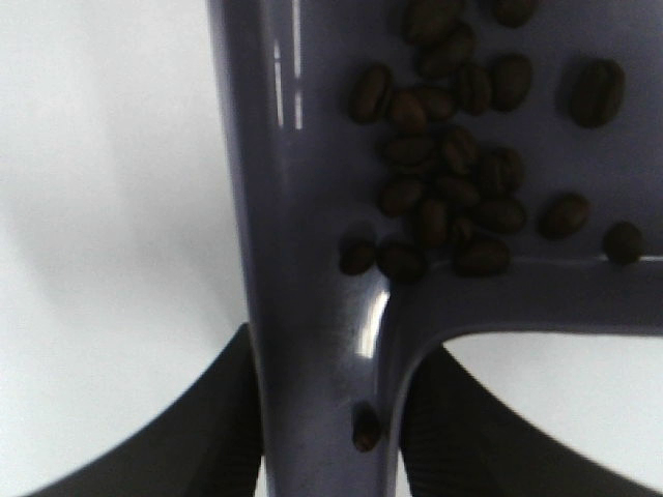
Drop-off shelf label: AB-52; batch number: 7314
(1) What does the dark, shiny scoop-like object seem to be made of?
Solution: Smooth plastic, by the look of it
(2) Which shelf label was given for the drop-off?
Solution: The drop-off shelf label is AB-52.
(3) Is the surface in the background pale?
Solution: Yes, the background surface is a pale whitish grey.
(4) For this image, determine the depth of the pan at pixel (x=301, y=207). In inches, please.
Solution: Roughly 4.2 inches.
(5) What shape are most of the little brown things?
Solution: Small ovals
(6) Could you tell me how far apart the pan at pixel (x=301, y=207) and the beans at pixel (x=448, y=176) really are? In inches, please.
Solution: It's about 1.2 inches.
